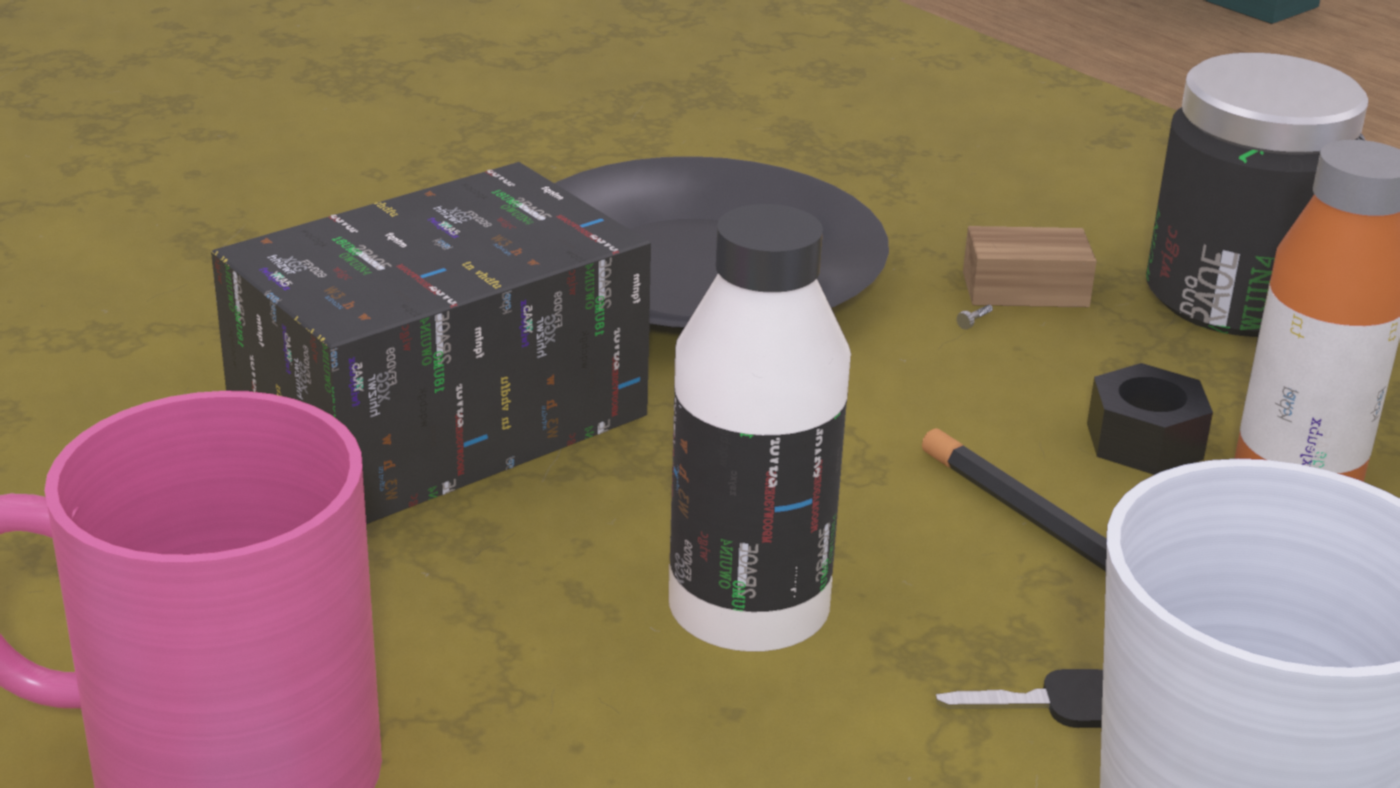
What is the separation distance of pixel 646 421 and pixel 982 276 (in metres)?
0.16

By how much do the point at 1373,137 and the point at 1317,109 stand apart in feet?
8.36

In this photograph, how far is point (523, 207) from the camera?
70.6cm

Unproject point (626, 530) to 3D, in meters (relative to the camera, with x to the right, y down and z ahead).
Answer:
(-0.024, 0.045, 0.663)

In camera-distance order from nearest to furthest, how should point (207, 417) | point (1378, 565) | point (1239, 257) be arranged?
point (1378, 565) → point (207, 417) → point (1239, 257)

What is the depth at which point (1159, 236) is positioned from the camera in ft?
2.61

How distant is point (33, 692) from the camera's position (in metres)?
0.54

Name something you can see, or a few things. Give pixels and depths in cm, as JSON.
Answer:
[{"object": "nut", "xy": [1149, 418], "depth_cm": 69.5}, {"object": "bolt", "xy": [969, 317], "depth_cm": 78.3}]

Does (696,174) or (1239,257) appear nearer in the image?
(1239,257)

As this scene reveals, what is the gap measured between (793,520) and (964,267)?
267mm

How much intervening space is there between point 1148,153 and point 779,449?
432 mm

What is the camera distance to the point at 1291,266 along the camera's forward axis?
2.144 feet

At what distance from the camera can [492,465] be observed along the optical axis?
2.247ft

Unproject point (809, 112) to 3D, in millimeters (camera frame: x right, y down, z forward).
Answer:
(53, -137, 968)

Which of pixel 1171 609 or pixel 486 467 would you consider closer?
pixel 1171 609

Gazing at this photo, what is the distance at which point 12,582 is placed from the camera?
24.72 inches

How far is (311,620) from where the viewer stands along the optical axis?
49.9 cm

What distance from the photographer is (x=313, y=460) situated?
21.27 inches
